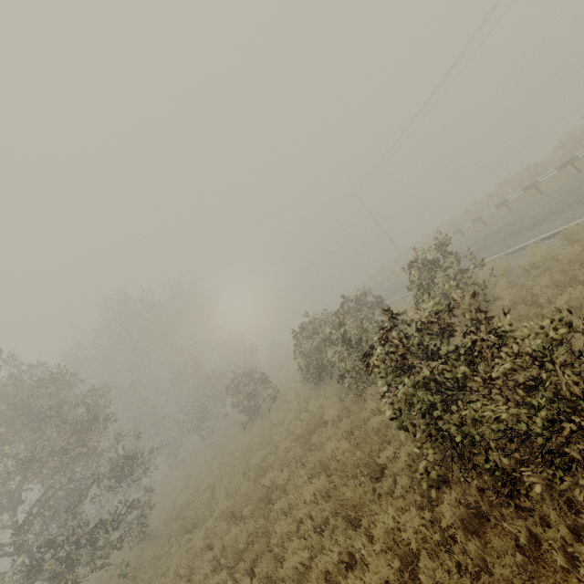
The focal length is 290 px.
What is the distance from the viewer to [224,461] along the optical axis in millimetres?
16609

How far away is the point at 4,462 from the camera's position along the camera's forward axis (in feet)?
37.5

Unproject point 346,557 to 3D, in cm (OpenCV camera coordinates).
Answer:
(97, 475, 521)

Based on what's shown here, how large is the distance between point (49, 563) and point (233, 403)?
10.8m

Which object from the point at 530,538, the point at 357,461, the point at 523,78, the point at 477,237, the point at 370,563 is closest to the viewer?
the point at 530,538

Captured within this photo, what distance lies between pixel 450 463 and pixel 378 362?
2245 millimetres

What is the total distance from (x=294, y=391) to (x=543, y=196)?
18.4 metres

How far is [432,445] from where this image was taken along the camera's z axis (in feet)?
14.5

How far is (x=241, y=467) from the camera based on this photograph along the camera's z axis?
13609 millimetres

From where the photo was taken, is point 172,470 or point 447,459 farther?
point 172,470

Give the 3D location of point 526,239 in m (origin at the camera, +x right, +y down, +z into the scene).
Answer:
(9.68, -2.16, 12.03)

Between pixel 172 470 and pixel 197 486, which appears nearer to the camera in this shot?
pixel 197 486

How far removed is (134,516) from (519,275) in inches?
733

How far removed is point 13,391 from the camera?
12.2 metres

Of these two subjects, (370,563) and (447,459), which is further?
(447,459)

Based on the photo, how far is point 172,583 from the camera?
8.66 meters

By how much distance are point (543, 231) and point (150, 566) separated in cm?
2046

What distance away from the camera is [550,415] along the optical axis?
3098 mm

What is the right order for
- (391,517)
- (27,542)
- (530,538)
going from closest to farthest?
(530,538)
(391,517)
(27,542)
